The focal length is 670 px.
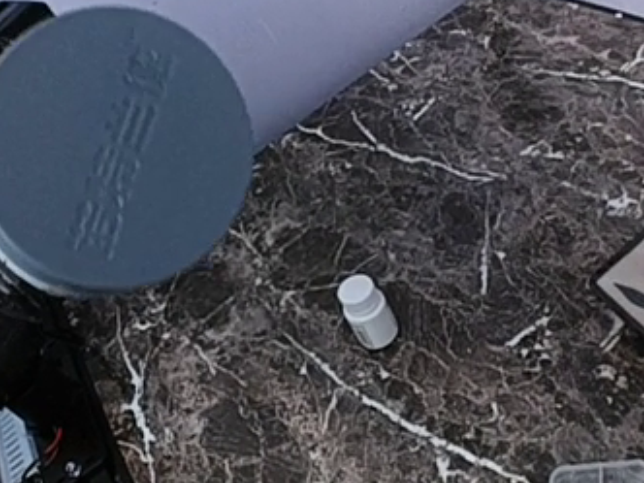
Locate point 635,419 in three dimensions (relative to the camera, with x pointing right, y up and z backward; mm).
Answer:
(208, -118, -398)

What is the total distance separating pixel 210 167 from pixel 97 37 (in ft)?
0.101

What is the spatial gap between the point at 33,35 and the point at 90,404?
22.11 inches

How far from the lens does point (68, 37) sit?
0.106 meters

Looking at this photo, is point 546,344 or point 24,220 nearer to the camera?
point 24,220

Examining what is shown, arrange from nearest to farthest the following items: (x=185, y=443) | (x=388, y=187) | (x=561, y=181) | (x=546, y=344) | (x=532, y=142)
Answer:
(x=546, y=344), (x=185, y=443), (x=561, y=181), (x=532, y=142), (x=388, y=187)

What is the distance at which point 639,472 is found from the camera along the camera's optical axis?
0.370 meters

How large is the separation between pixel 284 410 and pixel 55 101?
443 millimetres

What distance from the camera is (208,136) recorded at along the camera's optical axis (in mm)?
116

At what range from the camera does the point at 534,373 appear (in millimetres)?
454

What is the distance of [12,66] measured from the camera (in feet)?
0.332

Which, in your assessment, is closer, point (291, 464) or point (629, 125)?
point (291, 464)

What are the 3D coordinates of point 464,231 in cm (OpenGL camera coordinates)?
(12.5, 0.8, -57.4)

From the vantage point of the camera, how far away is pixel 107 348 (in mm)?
651

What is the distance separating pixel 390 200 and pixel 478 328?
0.182 m

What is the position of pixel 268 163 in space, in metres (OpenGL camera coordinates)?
(-0.061, 0.090, -0.763)

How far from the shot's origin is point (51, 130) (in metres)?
0.103

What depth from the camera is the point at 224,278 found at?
0.656 m

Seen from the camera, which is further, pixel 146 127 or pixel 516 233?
pixel 516 233

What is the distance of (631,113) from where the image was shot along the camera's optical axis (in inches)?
23.02

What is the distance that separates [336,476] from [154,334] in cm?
26.3

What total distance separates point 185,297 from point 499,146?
34.6 cm

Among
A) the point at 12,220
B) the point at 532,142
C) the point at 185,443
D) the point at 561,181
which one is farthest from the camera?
the point at 532,142
